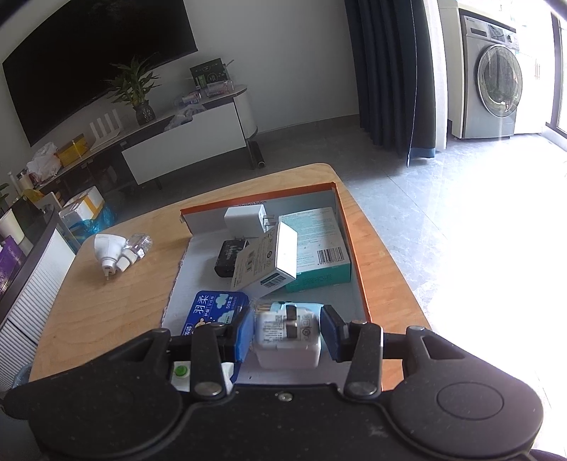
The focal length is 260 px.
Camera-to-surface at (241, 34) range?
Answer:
1140 millimeters.
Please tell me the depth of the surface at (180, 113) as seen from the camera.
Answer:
1077 millimeters.
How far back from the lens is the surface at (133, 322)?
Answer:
288 millimeters.
